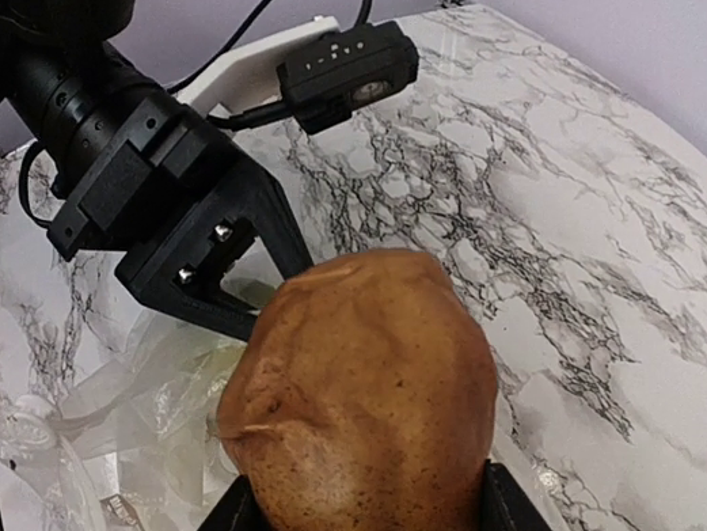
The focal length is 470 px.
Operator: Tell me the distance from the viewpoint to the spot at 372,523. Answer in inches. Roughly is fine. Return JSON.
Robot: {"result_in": 3}
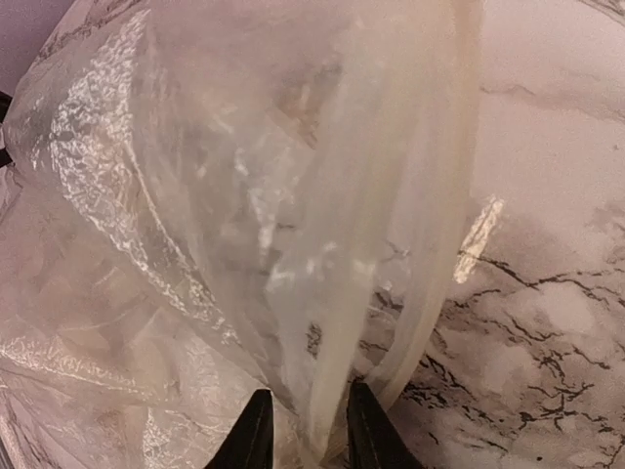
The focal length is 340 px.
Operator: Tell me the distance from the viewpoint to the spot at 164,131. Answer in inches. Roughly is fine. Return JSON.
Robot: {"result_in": 6}
